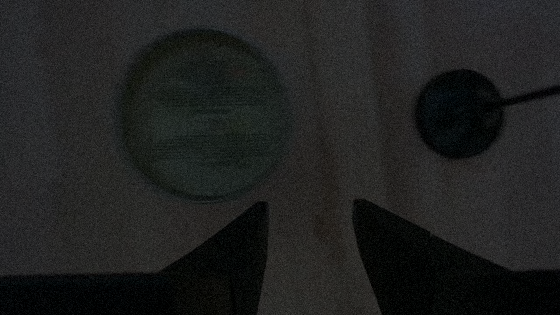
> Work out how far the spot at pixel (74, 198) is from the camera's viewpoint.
175 mm
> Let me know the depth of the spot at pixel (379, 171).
190 mm
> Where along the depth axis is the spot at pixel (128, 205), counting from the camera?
177 mm
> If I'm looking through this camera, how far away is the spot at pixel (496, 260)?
194 mm
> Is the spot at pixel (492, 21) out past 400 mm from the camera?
nope
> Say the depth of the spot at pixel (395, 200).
190 mm
